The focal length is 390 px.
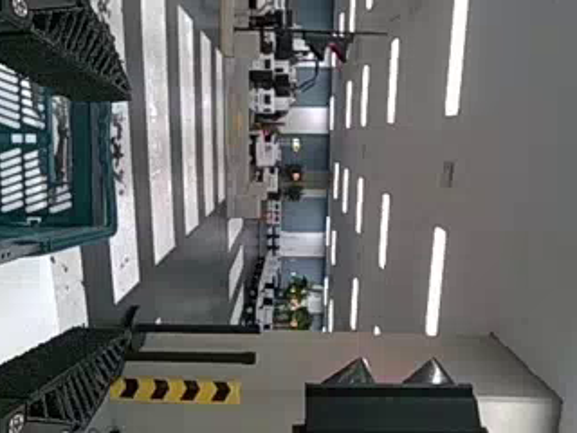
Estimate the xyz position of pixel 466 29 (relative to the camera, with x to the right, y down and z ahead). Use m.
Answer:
(1.660, -1.751, 3.680)

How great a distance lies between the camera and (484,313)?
10.689 ft

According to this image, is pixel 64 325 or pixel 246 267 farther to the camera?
pixel 246 267

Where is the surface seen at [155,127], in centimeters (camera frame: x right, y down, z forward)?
(-106.5, -71.7, 309.7)

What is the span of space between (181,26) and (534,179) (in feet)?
10.81

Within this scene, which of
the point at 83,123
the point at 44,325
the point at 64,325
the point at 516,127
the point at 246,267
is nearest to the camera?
the point at 83,123

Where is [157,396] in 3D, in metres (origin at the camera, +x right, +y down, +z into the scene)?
(-0.799, 1.097, 2.353)

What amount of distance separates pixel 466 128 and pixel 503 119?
637 mm

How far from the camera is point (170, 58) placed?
3.41 m

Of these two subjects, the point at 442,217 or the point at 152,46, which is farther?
the point at 442,217

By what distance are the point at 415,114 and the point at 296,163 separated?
7451 millimetres

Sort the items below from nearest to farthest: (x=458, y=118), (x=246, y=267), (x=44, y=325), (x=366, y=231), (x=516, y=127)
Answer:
(x=44, y=325) → (x=516, y=127) → (x=458, y=118) → (x=366, y=231) → (x=246, y=267)

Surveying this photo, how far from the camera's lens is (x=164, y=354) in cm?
233.3

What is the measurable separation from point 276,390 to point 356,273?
21.570 ft

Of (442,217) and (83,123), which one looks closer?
(83,123)

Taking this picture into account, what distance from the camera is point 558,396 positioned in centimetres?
236.3

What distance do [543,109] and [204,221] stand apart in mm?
3704

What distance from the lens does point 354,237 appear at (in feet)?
30.31

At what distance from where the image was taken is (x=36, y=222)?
40.1 centimetres

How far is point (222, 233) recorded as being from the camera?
6.26 meters

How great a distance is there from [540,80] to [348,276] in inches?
297.11

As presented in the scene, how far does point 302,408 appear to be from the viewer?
2385mm

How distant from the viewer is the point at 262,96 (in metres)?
8.75
